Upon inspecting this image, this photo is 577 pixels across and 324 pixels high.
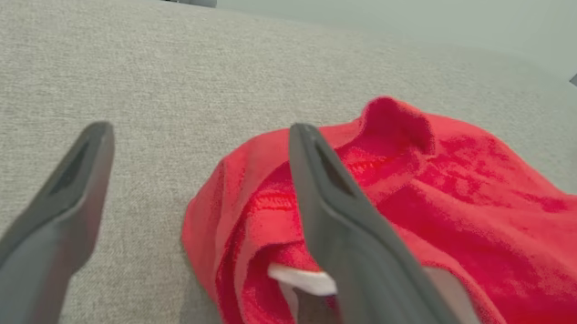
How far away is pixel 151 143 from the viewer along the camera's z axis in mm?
208

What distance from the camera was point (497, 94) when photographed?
0.44 m

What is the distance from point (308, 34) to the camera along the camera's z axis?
1.235 ft

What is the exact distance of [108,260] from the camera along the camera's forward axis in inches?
6.39

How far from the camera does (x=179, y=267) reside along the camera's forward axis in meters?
0.17

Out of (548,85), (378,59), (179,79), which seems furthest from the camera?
(548,85)

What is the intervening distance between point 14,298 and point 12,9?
22.9cm

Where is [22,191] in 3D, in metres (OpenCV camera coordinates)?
(-0.104, 0.013, 0.161)

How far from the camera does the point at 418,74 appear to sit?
401 millimetres

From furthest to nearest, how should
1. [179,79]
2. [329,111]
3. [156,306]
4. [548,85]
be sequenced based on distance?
[548,85], [329,111], [179,79], [156,306]

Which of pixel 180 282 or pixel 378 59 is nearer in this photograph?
pixel 180 282

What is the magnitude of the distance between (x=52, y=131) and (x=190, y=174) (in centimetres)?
6.7

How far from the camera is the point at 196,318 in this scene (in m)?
0.17

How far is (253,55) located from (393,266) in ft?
0.81

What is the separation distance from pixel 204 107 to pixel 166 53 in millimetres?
51

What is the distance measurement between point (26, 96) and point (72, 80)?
26 millimetres

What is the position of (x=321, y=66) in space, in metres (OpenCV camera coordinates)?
(0.024, -0.069, 0.333)

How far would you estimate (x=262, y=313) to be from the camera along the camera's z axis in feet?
0.42

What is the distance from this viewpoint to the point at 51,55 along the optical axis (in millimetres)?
216

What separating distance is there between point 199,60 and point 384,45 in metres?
0.21

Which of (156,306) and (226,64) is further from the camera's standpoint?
(226,64)

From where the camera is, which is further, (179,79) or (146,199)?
(179,79)

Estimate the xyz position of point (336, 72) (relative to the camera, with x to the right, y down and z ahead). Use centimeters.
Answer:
(3.5, -6.6, 33.9)
